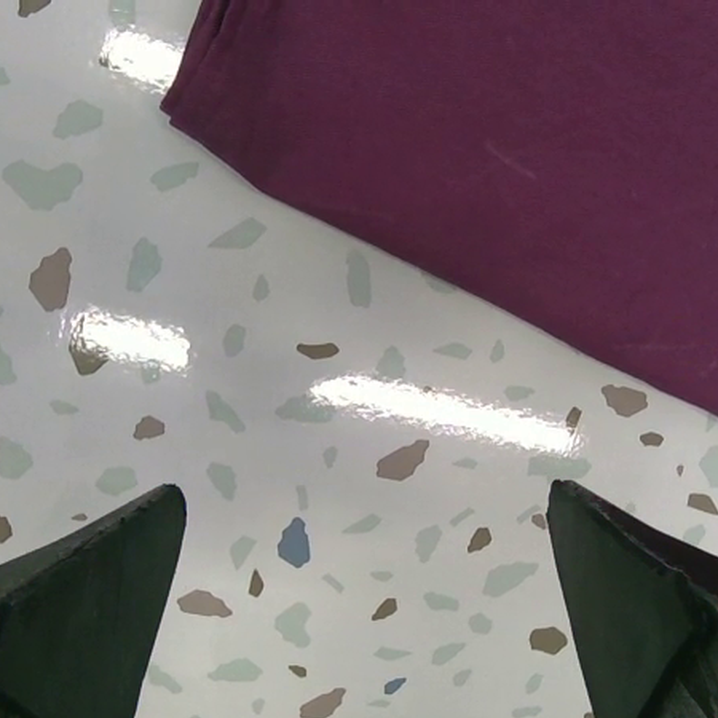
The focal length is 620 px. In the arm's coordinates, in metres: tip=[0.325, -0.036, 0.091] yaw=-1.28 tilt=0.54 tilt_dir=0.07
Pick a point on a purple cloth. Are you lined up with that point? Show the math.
Purple cloth: at (662, 179)
Where the gripper would land: (346, 388)
Gap right in the image ≈ 0.110 m
Gap up in the image ≈ 0.072 m
Image right, in the arm's axes = (cos(yaw), sin(yaw)) = (cos(-1.28), sin(-1.28)) = (0.287, -0.958)
Image up, in the arm's axes = (-sin(yaw), cos(yaw)) = (0.958, 0.287)
Move = gap right * image right + gap up * image up = 0.110 * (0.287, -0.958) + 0.072 * (0.958, 0.287) = (0.101, -0.085) m
New position = tip + move = (0.325, -0.036) + (0.101, -0.085) = (0.426, -0.121) m
Distance to move = sqrt(0.101^2 + (-0.085)^2) = 0.132 m
Lined up (within 0.02 m)? 0.132 >= 0.02, so no
